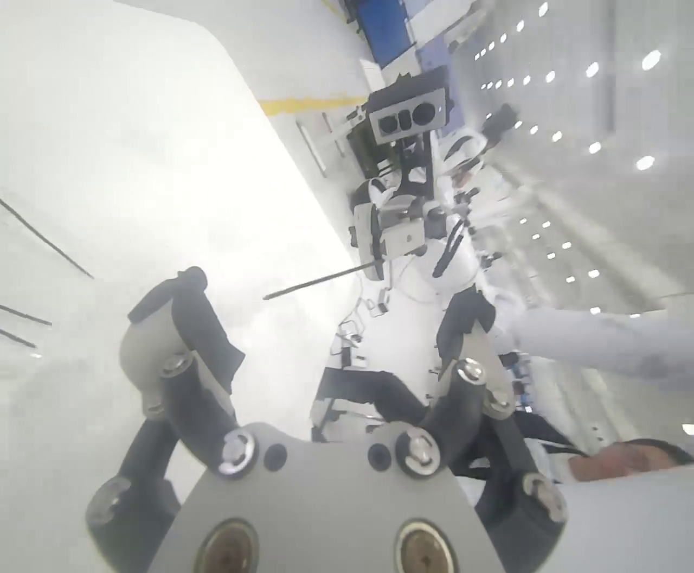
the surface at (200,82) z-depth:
402 mm
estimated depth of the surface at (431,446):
58 mm
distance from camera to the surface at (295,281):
469 mm
